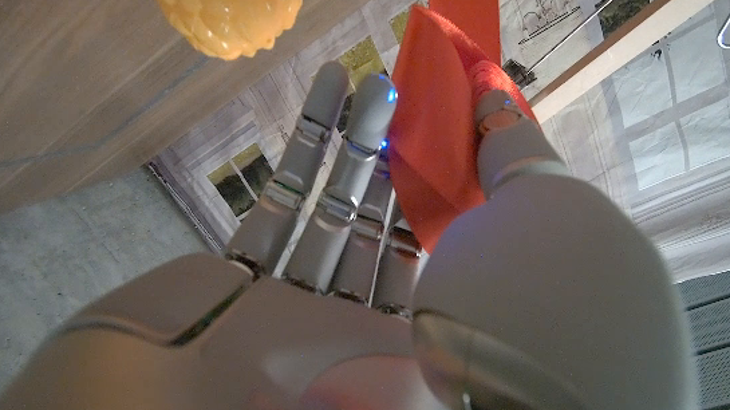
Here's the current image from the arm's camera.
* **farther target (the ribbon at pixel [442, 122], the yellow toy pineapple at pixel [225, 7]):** the yellow toy pineapple
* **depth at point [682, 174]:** 61.9cm
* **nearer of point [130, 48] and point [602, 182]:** point [130, 48]
